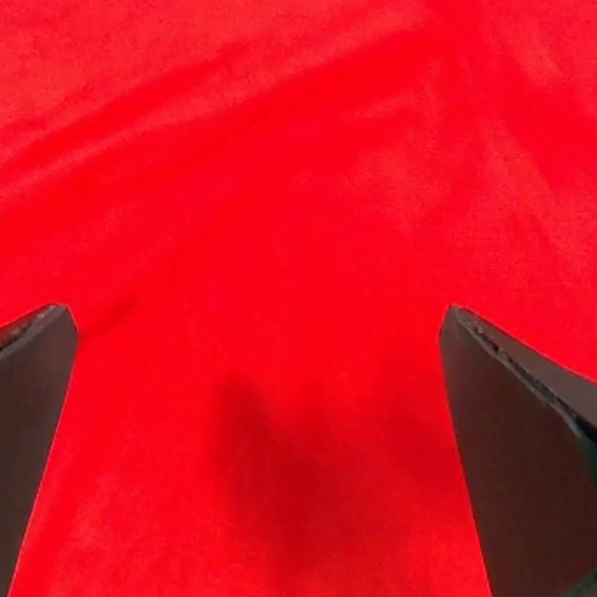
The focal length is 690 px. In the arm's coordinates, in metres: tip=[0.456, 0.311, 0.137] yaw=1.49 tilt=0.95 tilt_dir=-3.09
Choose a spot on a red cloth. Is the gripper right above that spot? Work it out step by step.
Red cloth: pixel (34, 77)
Where the gripper would land: (327, 302)
Error right in the picture ≈ -0.126 m
Error up in the picture ≈ 0.094 m
Picture right, in the arm's axes = (cos(yaw), sin(yaw)) = (cos(1.49), sin(1.49)) = (0.081, 0.997)
Picture up, in the arm's axes = (-sin(yaw), cos(yaw)) = (-0.997, 0.081)
Move = error right · picture right + error up · picture up = -0.126 · (0.081, 0.997) + 0.094 · (-0.997, 0.081) = (-0.104, -0.118) m
Target = tip + move = (0.456, 0.311) + (-0.104, -0.118) = (0.352, 0.193) m
Distance to move = √((-0.104)² + (-0.118)²) = 0.157 m
Lined up (within 0.02 m)? 0.157 ≥ 0.02, so no
